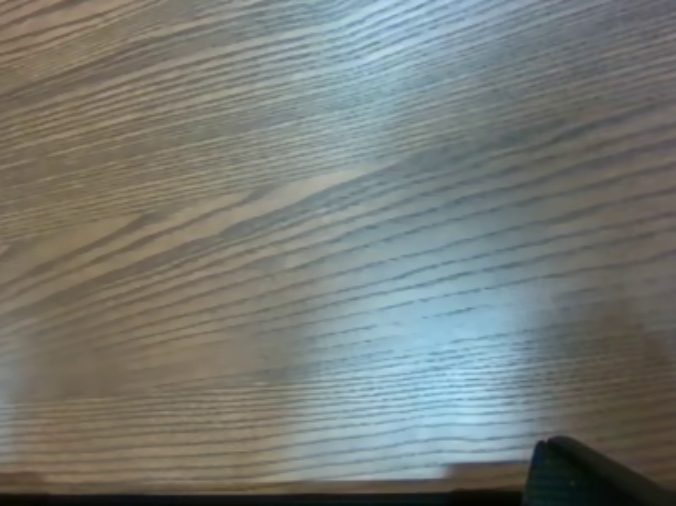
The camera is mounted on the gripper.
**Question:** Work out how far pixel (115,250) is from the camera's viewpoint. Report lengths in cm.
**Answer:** About 34.9 cm.

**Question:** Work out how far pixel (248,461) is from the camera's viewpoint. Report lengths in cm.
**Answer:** About 38.8 cm.

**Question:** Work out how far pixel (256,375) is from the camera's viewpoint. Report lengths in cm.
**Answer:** About 36.2 cm.

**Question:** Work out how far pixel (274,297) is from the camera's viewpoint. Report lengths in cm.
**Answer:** About 34.1 cm.

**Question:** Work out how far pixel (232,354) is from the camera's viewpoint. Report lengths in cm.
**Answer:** About 36.0 cm.

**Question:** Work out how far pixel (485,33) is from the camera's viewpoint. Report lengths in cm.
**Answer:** About 27.4 cm.

